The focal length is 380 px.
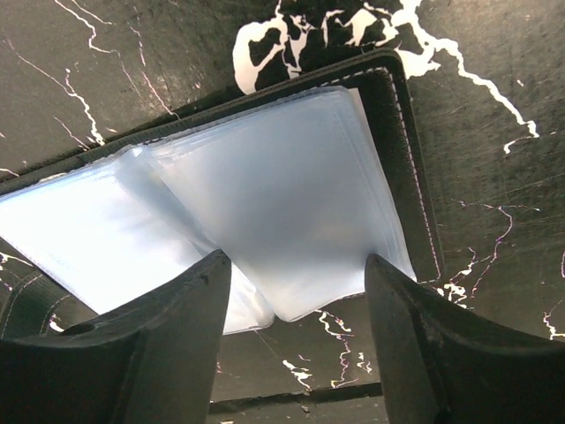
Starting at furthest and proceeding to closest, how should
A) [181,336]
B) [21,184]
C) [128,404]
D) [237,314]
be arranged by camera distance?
1. [237,314]
2. [21,184]
3. [181,336]
4. [128,404]

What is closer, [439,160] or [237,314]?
[439,160]

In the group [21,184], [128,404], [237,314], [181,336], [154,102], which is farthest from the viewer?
[237,314]

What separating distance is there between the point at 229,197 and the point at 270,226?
0.02m

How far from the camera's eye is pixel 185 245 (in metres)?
0.14

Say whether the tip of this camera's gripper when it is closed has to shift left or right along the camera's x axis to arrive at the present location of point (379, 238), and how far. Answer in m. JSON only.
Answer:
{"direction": "right", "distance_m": 0.030}

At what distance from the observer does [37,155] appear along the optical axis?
5.09 inches

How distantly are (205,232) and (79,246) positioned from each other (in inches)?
1.96

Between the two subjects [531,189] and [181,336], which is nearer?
[181,336]

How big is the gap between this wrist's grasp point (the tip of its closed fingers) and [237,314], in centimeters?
4.6

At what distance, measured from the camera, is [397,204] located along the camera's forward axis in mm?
131

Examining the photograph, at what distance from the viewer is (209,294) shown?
0.12 metres

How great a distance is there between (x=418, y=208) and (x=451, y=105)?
0.128 feet

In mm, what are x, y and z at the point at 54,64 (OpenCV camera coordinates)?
(-62, -40, 107)

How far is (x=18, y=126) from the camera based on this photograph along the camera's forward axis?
122mm

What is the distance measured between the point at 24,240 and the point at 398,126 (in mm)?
140

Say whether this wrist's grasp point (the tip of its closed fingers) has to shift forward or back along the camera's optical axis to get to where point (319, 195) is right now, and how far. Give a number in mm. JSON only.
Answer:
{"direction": "back", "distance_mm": 24}

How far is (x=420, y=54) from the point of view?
9.7cm

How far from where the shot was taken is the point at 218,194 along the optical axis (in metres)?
0.13

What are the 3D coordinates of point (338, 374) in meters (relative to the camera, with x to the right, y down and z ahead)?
(0.034, 0.098, 0.229)

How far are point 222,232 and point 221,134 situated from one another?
39 millimetres

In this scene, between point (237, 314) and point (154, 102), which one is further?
point (237, 314)

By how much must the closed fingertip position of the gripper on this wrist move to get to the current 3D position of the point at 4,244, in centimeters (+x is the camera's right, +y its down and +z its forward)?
(-12.0, -0.6, 1.3)

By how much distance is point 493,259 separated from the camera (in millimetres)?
148

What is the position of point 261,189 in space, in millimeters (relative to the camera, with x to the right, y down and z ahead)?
(-7, -7, 124)

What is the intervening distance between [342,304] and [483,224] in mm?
72

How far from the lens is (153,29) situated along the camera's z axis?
0.10m
